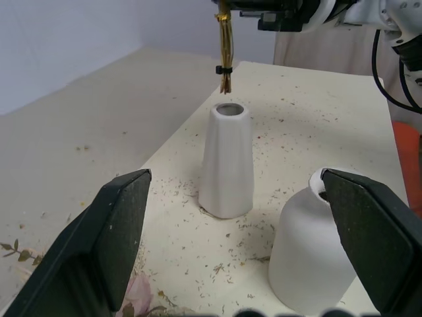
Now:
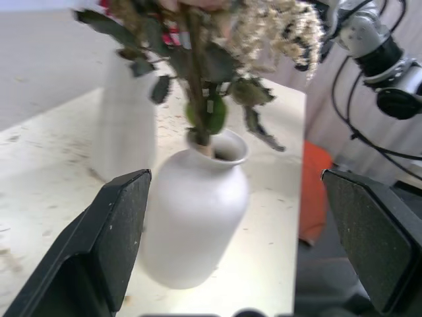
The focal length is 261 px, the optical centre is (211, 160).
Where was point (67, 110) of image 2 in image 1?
[164, 152]
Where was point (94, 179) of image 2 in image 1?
[205, 216]
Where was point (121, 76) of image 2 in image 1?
[225, 132]
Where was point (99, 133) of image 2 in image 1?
[209, 179]
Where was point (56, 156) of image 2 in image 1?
[169, 199]
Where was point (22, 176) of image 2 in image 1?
[149, 222]
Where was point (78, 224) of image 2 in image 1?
on the gripper
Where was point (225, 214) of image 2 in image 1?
hidden
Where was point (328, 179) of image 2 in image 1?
on the gripper
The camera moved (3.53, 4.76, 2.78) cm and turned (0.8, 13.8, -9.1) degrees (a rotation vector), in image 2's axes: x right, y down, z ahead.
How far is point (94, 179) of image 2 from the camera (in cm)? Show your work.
In image 1: (205, 216)
Lens distortion: small
Without the rotation = (205, 216) rotated by (-0.8, -13.8, 9.1) degrees = (131, 215)
Shift in x = 131 - 94 = 37 px
Pixels from centre = 131 - 211 = -80 px
Depth = (focal length · move right - pixels from centre · move ahead) / shift = (261 · 3.53 - (-80) · 2.78) / 37 = (921.33 - (-222.4)) / 37 = 1143.73 / 37 = 30.9 cm
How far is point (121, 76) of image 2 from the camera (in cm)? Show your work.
In image 1: (225, 132)
Lens distortion: small
Without the rotation = (225, 132) rotated by (-0.8, -13.8, 9.1) degrees = (166, 133)
Shift in y = 133 - 76 = 57 px
Pixels from centre = 133 - 160 = -27 px
Depth = (focal length · move down - pixels from centre · move ahead) / shift = (261 · 4.76 - (-27) · 2.78) / 57 = (1242.36 - (-75.06)) / 57 = 1317.42 / 57 = 23.1 cm
